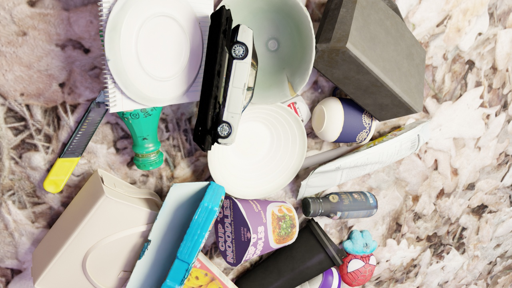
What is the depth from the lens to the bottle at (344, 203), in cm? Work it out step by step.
Edge pixels: (301, 207), (377, 203)
True size across the view ≈ 15.6 cm
Apparent size = sqrt((377 - 301)^2 + (207 - 203)^2) = 76 px
Focal length ≈ 370 px
Depth = focal length * true size / apparent size = 370 * 15.6 / 76 = 75.9 cm
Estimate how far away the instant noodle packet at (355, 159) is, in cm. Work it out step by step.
Edge pixels: (298, 191), (429, 130)
True size across the view ≈ 28.0 cm
Apparent size = sqrt((429 - 298)^2 + (191 - 130)^2) = 145 px
Depth = focal length * true size / apparent size = 370 * 28.0 / 145 = 71.4 cm
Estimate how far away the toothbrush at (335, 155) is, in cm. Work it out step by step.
Edge pixels: (302, 163), (363, 144)
True size across the view ≈ 12.5 cm
Apparent size = sqrt((363 - 302)^2 + (163 - 144)^2) = 64 px
Depth = focal length * true size / apparent size = 370 * 12.5 / 64 = 72.3 cm
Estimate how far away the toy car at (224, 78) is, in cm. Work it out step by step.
Edge pixels: (226, 8), (205, 152)
True size across the view ≈ 20.7 cm
Apparent size = sqrt((226 - 205)^2 + (152 - 8)^2) = 146 px
Depth = focal length * true size / apparent size = 370 * 20.7 / 146 = 52.5 cm
